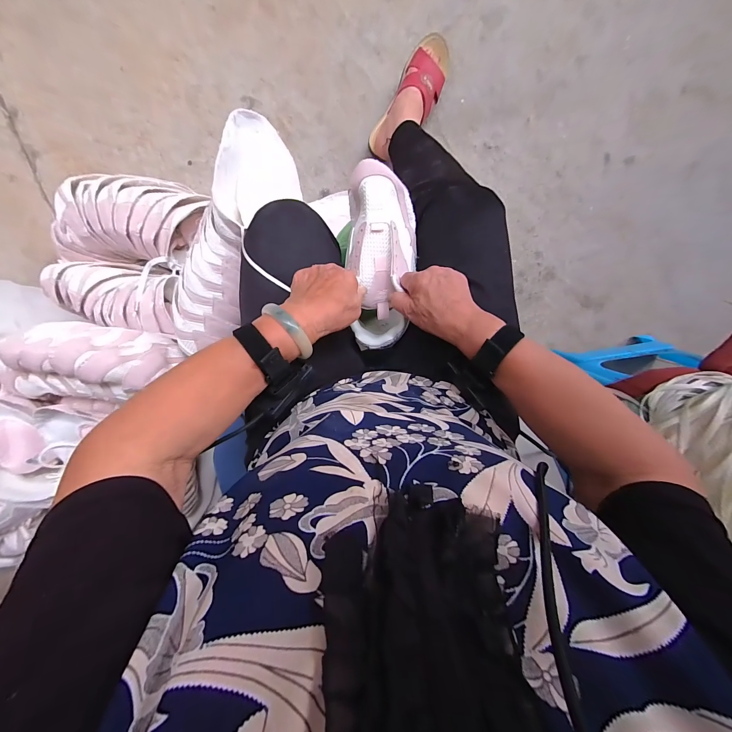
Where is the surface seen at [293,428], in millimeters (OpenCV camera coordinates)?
(-79, 68, 339)

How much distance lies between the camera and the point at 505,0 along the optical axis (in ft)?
2.126

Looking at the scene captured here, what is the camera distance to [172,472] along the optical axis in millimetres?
254

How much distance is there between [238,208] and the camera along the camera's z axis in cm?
50.4

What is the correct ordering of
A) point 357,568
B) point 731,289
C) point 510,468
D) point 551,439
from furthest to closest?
point 731,289 > point 551,439 > point 510,468 > point 357,568

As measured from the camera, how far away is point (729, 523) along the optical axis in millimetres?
427

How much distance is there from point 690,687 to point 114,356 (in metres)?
0.664

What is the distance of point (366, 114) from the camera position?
68.5cm

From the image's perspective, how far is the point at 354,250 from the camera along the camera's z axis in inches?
15.52

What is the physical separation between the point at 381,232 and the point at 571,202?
602 mm

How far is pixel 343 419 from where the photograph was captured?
11.34 inches

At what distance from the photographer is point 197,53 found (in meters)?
0.665

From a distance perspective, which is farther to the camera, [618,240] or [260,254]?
[618,240]

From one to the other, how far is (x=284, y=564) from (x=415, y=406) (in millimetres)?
193

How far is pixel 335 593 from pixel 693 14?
1.227 metres

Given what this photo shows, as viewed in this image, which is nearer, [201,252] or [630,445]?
[630,445]

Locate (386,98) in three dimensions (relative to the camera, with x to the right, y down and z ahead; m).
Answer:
(0.044, -0.582, 0.679)

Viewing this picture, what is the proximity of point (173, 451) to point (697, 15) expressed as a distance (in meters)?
1.246

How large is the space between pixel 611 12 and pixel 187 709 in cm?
115.3

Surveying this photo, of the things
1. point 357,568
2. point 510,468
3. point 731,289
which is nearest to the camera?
point 357,568

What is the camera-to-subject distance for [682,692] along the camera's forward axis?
13.7 centimetres

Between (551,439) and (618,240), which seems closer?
(551,439)

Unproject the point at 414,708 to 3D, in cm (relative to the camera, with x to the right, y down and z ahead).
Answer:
(2.0, 14.1, 12.8)
